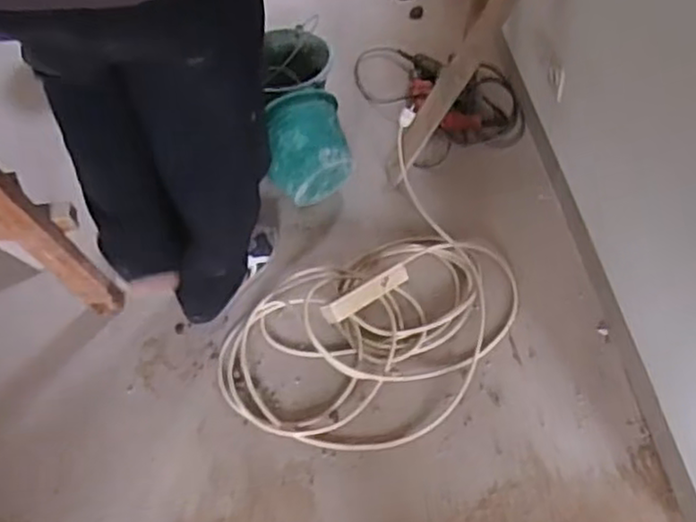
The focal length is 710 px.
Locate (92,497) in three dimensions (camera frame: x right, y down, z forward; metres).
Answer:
(-0.445, 0.417, 1.331)

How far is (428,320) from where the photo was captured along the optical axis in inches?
57.73

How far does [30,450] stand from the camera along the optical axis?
54.70 inches

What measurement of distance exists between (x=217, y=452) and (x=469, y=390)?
0.484 meters

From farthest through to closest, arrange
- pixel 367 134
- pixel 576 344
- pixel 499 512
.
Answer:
pixel 367 134 > pixel 576 344 > pixel 499 512

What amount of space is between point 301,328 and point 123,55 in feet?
2.199

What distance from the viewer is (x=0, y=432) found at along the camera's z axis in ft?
4.656

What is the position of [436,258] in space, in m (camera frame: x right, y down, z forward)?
(0.198, -0.006, 1.551)

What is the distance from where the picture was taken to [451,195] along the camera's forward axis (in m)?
1.644

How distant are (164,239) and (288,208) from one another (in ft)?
1.460

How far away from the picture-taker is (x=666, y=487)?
4.014 feet

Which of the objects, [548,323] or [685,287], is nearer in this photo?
[685,287]

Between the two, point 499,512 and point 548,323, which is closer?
point 499,512

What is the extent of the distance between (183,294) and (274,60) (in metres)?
0.673

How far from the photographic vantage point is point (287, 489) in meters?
1.301

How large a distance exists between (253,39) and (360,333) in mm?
623

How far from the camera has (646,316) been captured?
1.180m

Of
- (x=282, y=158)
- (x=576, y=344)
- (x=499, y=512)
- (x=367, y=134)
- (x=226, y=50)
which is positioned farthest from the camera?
(x=367, y=134)

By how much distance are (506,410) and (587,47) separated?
739mm

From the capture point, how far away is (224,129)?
115.8 cm

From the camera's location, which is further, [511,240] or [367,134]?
[367,134]

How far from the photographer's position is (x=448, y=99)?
1.569 m

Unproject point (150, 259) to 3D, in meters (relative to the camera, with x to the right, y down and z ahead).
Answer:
(-0.334, -0.004, 1.266)
